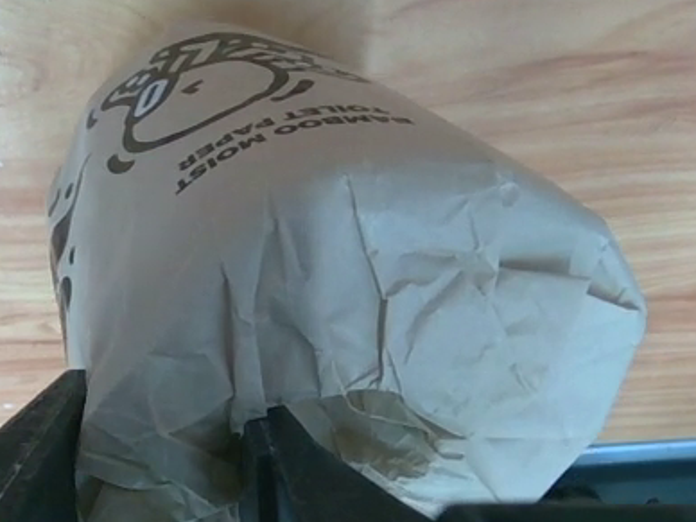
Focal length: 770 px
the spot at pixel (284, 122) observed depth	14 centimeters
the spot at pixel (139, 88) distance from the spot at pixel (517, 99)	14 centimeters
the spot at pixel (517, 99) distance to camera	27 centimeters
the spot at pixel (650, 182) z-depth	30 centimeters
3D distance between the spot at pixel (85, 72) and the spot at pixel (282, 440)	16 centimeters
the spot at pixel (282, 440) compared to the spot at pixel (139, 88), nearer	the spot at pixel (282, 440)
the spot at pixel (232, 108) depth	15 centimeters
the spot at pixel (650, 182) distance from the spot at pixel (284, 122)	19 centimeters
